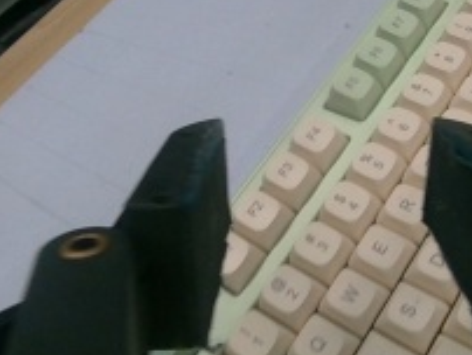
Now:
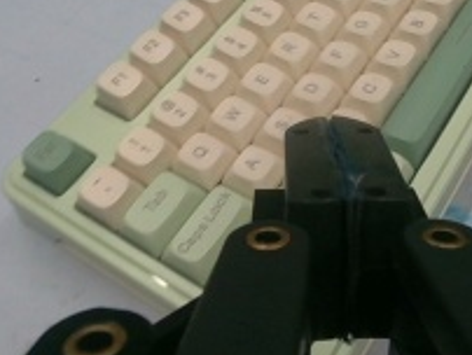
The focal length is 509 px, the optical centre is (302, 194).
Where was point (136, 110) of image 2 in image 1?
[244, 283]
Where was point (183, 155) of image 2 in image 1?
[299, 348]
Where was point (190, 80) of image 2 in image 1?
[300, 251]
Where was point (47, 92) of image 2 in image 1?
hidden
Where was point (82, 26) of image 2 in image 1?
hidden
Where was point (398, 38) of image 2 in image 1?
out of view
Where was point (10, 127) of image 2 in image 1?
hidden
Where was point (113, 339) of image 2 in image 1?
on the gripper
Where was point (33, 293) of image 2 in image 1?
out of view
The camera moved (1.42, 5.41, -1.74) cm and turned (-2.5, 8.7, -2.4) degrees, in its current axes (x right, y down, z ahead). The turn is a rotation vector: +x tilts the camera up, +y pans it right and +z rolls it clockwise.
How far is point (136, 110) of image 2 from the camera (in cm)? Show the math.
In image 1: (244, 283)
Lens distortion: small
Without the rotation = (244, 283) rotated by (2.5, -8.7, 2.4) degrees = (161, 258)
Shift in y = 258 - 110 = 148 px
Pixels from centre = 258 - 194 = 64 px
Depth = (focal length * move down - pixels from centre * move ahead) / shift = (509 * 5.41 - 64 * (-1.74)) / 148 = (2753.69 - (-111.36)) / 148 = 2865.05 / 148 = 19.4 cm
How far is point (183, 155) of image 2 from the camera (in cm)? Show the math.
In image 1: (299, 348)
Lens distortion: small
Without the rotation = (299, 348) rotated by (2.5, -8.7, 2.4) degrees = (216, 324)
Shift in y = 324 - 155 = 169 px
Pixels from centre = 324 - 194 = 130 px
Depth = (focal length * move down - pixels from centre * move ahead) / shift = (509 * 5.41 - 130 * (-1.74)) / 169 = (2753.69 - (-226.2)) / 169 = 2979.89 / 169 = 17.6 cm
